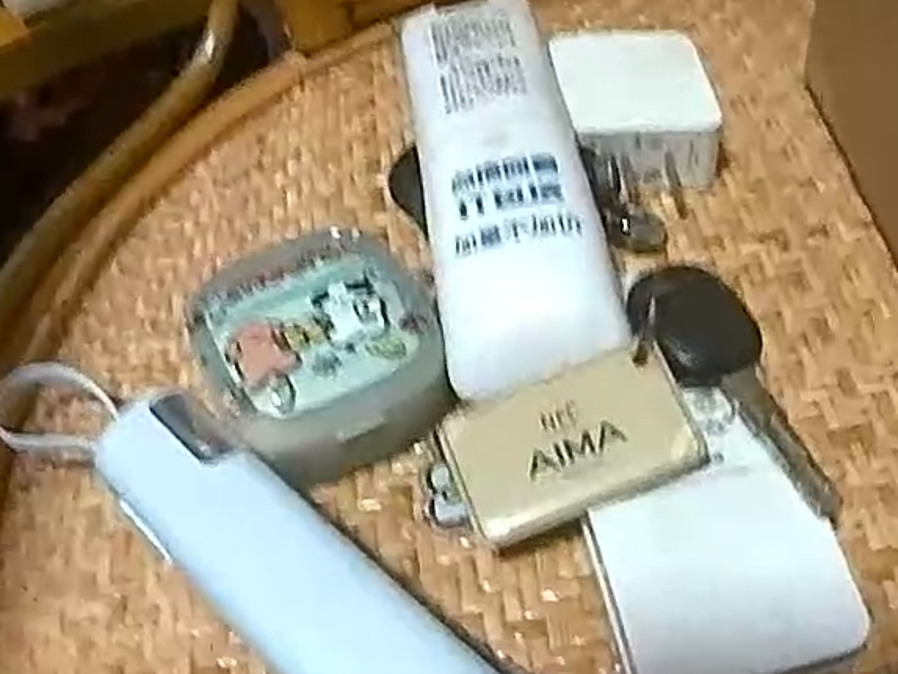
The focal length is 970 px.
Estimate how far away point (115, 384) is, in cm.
25.9
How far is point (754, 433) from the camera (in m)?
0.201
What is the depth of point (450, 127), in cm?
24.3
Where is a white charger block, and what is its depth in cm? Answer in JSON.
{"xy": [637, 94], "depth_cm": 26.3}
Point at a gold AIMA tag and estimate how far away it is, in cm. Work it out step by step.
Pixel: (574, 450)
Opposite edges: (450, 491), (683, 404)
Apparent size = sqrt((683 - 450)^2 + (491 - 404)^2) = 249 px
Physical size ≈ 5.3 cm
Depth = focal length * physical size / apparent size = 970 * 5.3 / 249 = 20.6 cm
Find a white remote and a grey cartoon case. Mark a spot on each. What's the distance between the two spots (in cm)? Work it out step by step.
White remote: at (516, 204), depth ≈ 21.9 cm
Grey cartoon case: at (323, 348), depth ≈ 21.6 cm
Gap in the image plane ≈ 5.6 cm
Depth gap = 21.9 - 21.6 = 0.3 cm
Straight-line distance = sqrt(gap in the image plane^2 + depth gap^2) = sqrt(5.6^2 + 0.3^2) = 5.6 cm
